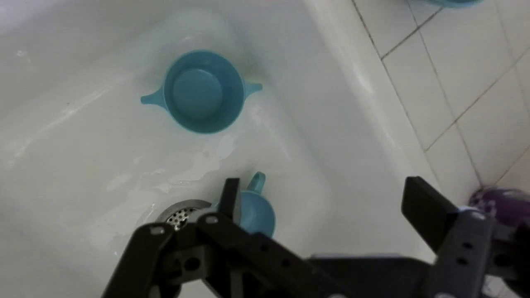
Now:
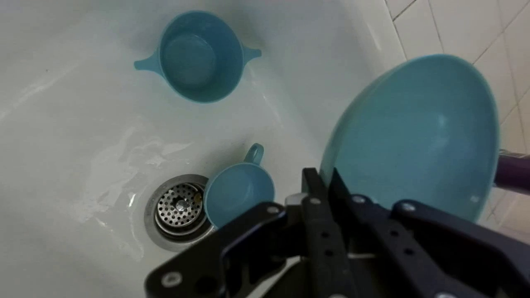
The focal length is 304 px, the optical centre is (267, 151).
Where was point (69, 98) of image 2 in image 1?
[86, 128]
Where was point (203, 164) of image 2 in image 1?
[207, 190]
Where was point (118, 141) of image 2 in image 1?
[128, 167]
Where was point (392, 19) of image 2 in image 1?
[380, 57]
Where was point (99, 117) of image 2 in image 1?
[112, 145]
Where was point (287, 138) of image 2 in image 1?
[293, 167]
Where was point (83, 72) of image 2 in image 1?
[99, 105]
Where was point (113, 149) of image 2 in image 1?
[123, 174]
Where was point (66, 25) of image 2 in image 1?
[86, 64]
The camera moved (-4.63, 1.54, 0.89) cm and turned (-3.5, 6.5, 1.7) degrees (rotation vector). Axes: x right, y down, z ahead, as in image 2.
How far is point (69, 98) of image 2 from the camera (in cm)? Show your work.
In image 1: (86, 128)
Lens distortion: small
With the camera's turn undone = (86, 128) rotated by (3.5, -6.5, -1.7) degrees = (33, 113)
Parallax in x = 33 - 69 = -36 px
Pixels from centre = 33 - 267 = -234 px
Depth = (focal length × move right - pixels from centre × move ahead) / parallax = (304 × (-4.63) - (-234) × 0.89) / (-36) = (-1407.52 - (-208.26)) / (-36) = -1199.26 / (-36) = 33.3 cm
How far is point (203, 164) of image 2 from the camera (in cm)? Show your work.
In image 1: (207, 190)
Lens distortion: small
With the camera's turn undone = (207, 190) rotated by (3.5, -6.5, -1.7) degrees = (172, 174)
Parallax in x = 172 - 203 = -31 px
Pixels from centre = 172 - 267 = -95 px
Depth = (focal length × move right - pixels from centre × move ahead) / parallax = (304 × (-4.63) - (-95) × 0.89) / (-31) = (-1407.52 - (-84.55)) / (-31) = -1322.97 / (-31) = 42.7 cm
